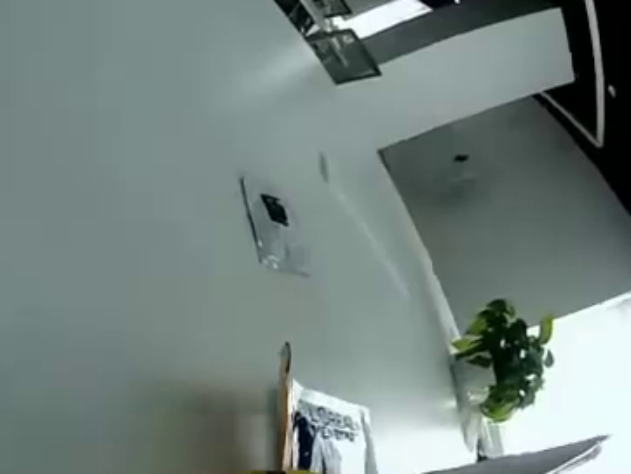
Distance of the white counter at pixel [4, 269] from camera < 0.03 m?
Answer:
No.
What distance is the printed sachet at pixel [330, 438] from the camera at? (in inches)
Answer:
About 7.7 in.
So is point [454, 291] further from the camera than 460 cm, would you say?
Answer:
No.
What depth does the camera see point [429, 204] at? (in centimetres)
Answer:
About 332.7 cm.
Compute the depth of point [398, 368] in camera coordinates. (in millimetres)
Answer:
About 410 mm.
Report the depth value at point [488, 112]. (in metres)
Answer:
About 3.626 m.
